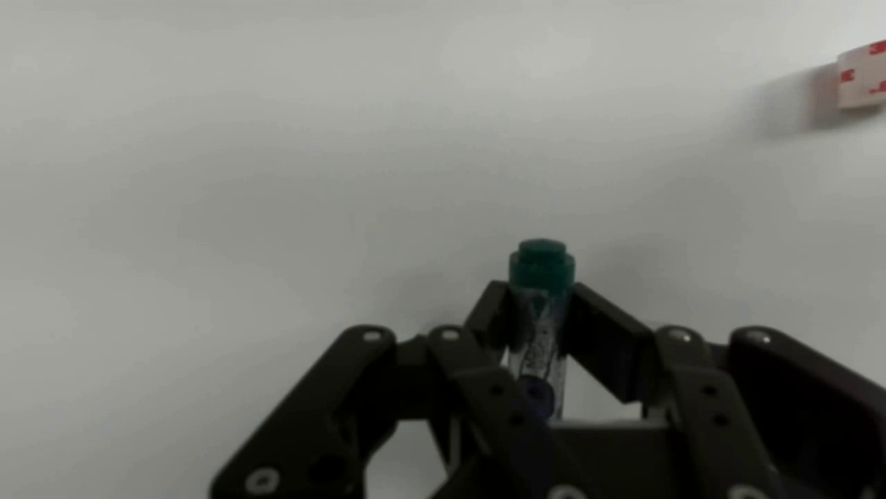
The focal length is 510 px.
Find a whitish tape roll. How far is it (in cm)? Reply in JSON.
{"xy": [862, 83], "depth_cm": 17.3}
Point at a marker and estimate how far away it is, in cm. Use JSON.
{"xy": [540, 314], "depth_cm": 15.1}
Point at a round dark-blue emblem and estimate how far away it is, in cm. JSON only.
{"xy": [537, 397], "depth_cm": 9.5}
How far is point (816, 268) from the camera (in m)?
0.207
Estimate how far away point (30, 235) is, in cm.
21.1
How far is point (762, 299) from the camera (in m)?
0.210
